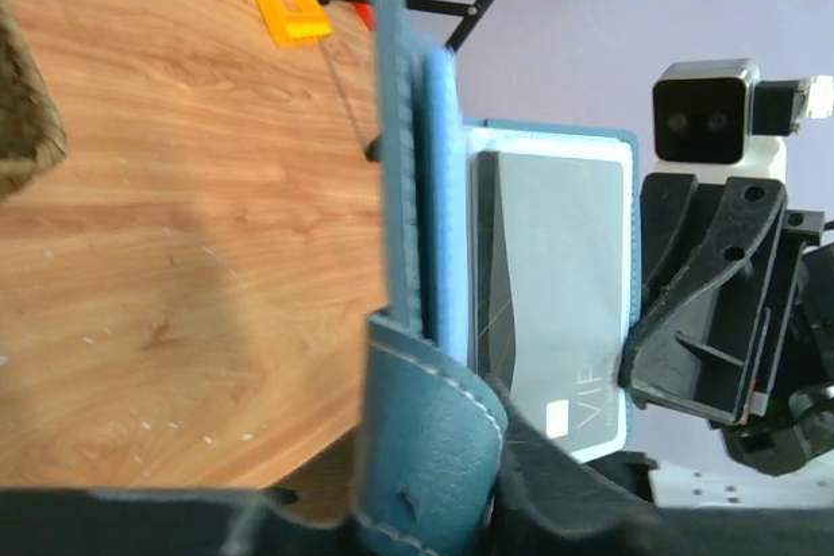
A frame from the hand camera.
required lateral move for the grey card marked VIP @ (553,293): right
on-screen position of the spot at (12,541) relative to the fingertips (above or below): below
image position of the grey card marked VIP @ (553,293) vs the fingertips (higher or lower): higher
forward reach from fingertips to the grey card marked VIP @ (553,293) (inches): 1.1
